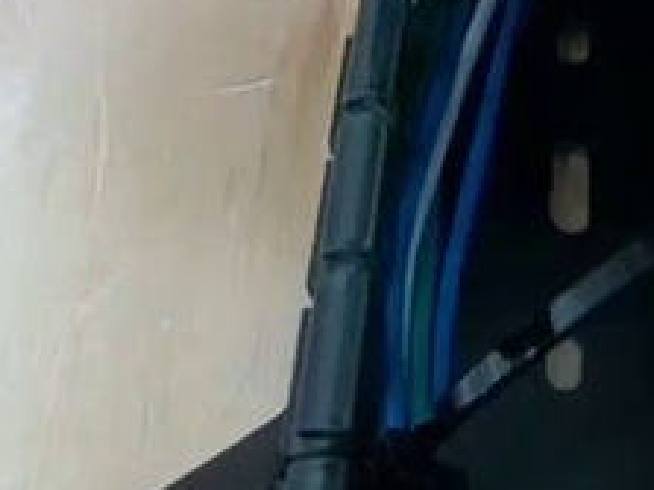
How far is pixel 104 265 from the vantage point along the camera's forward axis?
123 mm

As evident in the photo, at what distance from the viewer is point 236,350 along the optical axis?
0.382ft

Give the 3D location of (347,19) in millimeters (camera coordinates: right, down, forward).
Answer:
(3, -32, 138)

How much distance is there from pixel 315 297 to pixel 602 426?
42 mm

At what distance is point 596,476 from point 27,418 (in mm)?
66

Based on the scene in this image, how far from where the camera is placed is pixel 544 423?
0.104 metres

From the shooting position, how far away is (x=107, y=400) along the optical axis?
115mm

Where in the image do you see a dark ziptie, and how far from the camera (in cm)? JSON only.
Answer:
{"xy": [400, 459], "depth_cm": 9.1}

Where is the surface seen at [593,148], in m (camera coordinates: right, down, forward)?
(0.034, -0.012, 0.119)

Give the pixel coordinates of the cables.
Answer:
[458,186]

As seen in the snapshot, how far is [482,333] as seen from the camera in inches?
4.36

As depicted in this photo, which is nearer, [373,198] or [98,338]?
[373,198]

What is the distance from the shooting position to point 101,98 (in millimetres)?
135

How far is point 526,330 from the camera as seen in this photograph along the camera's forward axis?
0.103 meters

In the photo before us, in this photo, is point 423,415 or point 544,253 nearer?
point 423,415

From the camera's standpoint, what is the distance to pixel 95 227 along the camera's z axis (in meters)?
0.126

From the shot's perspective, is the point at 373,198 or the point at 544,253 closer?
the point at 373,198

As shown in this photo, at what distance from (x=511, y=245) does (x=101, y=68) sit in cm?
6.3

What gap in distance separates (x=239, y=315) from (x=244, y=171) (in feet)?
0.067
